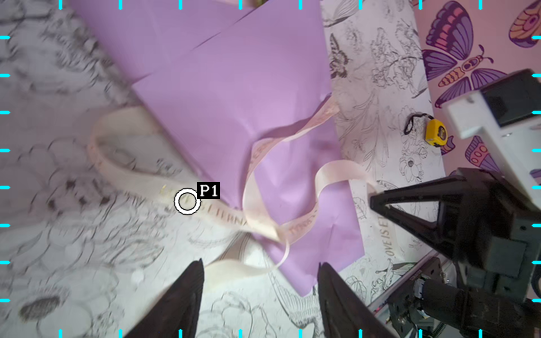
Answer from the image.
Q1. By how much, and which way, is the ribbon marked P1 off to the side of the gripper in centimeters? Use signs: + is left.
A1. 7.8

